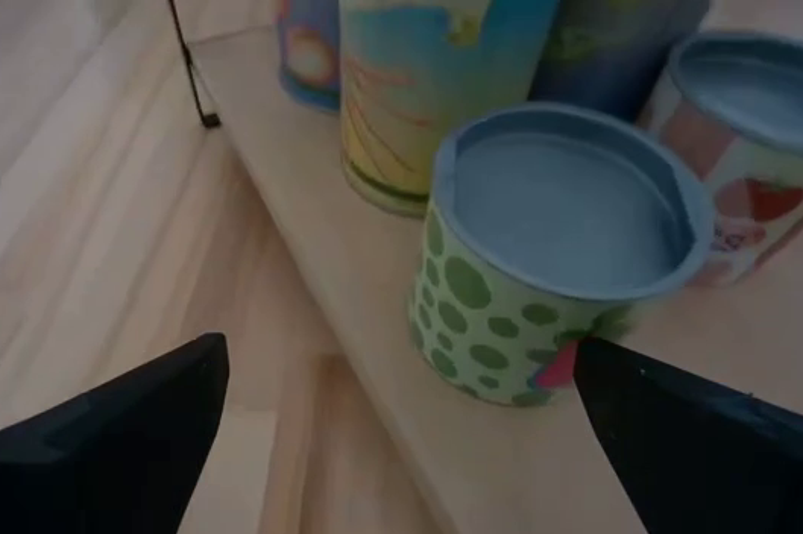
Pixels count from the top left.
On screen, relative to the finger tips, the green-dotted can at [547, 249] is higher.
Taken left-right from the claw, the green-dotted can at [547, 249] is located 3 cm to the right.
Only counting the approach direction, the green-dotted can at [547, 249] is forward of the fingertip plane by 1 cm.
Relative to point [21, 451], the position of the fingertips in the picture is higher.
